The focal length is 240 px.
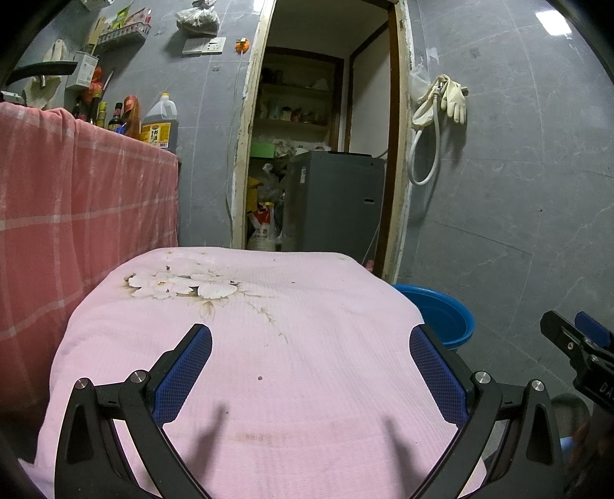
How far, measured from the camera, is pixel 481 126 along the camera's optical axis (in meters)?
0.621

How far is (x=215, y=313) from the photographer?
22.5 centimetres

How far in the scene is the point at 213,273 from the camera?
362 millimetres

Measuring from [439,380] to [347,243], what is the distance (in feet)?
4.451

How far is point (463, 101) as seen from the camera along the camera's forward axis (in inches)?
25.11

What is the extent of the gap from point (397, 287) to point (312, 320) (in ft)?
1.383

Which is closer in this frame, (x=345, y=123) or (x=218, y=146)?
(x=218, y=146)

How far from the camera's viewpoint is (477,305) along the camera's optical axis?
28.03 inches

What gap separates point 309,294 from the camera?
297 millimetres

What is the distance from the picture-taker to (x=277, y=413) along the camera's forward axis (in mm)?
127

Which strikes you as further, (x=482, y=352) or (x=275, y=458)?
(x=482, y=352)

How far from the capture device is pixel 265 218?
5.818 ft

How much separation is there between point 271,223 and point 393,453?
1794 mm

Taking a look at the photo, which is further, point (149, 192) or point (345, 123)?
point (345, 123)

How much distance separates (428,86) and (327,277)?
3.309ft

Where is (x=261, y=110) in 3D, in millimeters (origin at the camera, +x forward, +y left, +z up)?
(1811, 425, 1356)

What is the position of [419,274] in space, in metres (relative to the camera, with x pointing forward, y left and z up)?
(1.067, -0.543, -0.076)

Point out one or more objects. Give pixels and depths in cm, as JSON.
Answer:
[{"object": "pink-covered counter", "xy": [307, 292], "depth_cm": 30.3}]
